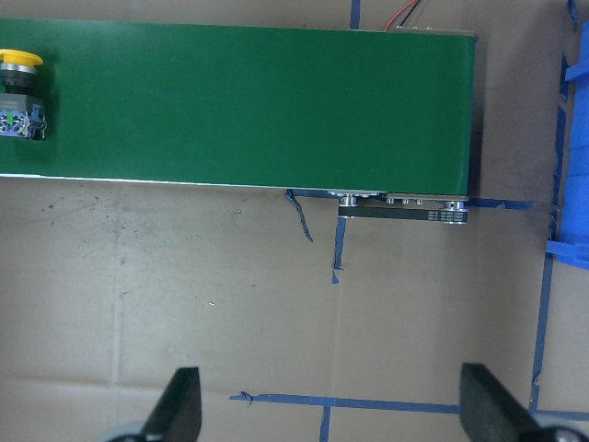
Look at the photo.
Quick one, camera's view: which side of the yellow cap at pixel (11,55) is closer to the gripper, right or left?
Right.
If the camera were level and pointing due north, would the yellow cap at pixel (11,55) be toward the east or west?
West.
